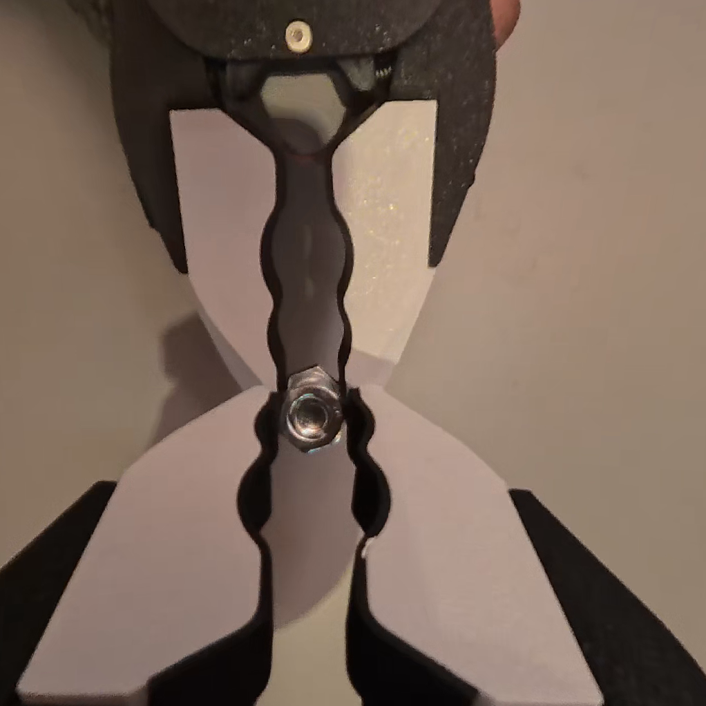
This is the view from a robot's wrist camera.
* **depth to the spot at pixel (291, 506):** 26.3 centimeters
* **depth excess of the spot at pixel (154, 325) over the spot at pixel (23, 640):** 20.1 centimeters
* **deeper of the spot at pixel (151, 140) and the spot at pixel (107, 150):** The spot at pixel (107, 150)
* **estimated depth of the spot at pixel (297, 590):** 26.0 centimeters
* **line length the spot at pixel (154, 325) to the spot at pixel (297, 590):** 14.6 centimeters
* **camera-to-spot at pixel (692, 471) distance:** 28.9 centimeters
* **distance between the spot at pixel (107, 150) and the spot at pixel (291, 506):** 18.7 centimeters
